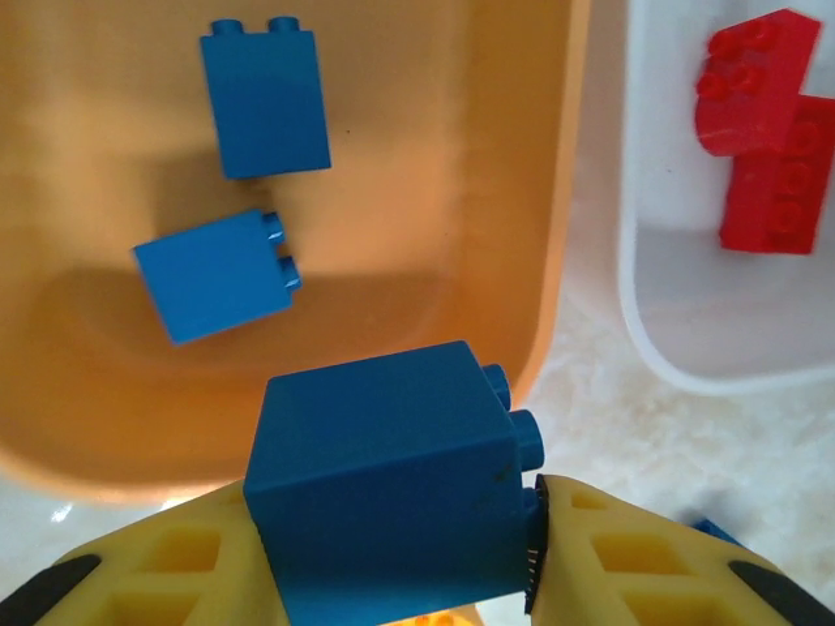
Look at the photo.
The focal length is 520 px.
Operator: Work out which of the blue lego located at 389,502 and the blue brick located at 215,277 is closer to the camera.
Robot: the blue lego
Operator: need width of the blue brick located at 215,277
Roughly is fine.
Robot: roughly 0.04m
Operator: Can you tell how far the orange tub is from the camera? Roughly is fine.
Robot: roughly 0.20m
